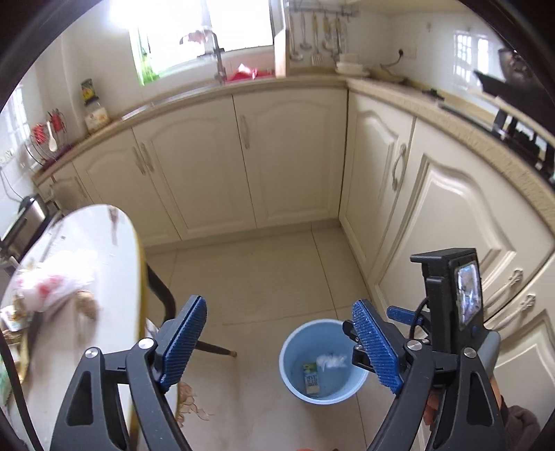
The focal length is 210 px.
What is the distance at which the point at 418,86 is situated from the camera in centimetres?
68.1

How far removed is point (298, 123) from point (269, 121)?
0.335 feet

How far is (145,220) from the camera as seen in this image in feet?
2.80

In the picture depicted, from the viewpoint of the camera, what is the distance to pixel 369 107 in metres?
0.50

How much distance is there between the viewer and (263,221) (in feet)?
3.20

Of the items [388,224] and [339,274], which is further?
[339,274]

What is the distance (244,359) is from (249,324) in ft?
0.48

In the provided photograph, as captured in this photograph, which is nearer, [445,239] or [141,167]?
[445,239]

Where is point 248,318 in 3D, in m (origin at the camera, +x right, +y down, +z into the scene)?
(-0.113, 0.301, 0.825)

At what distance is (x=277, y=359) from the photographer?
70.1cm

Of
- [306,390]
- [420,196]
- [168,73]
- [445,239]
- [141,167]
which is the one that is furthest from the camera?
[168,73]

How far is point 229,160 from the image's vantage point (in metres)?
0.74

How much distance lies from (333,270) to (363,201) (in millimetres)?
353

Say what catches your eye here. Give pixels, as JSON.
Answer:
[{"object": "bench", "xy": [104, 243]}]

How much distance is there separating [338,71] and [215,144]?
2.418ft

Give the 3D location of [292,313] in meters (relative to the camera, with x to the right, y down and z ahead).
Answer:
(0.061, 0.278, 0.826)

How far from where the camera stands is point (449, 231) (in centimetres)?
32.4

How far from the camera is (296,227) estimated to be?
1049 mm
